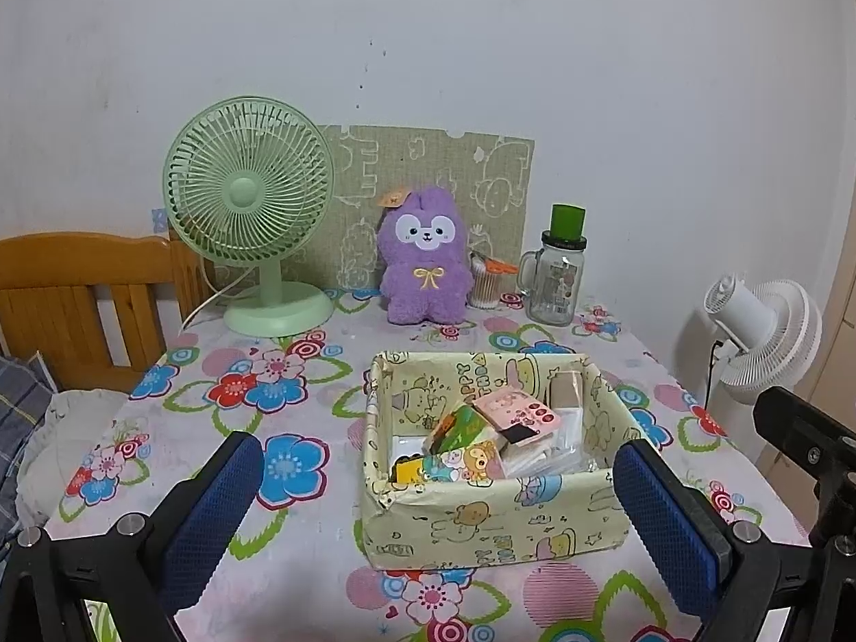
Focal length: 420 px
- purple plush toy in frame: Yes
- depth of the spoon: Not in view
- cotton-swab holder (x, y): (487, 281)
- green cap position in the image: (568, 223)
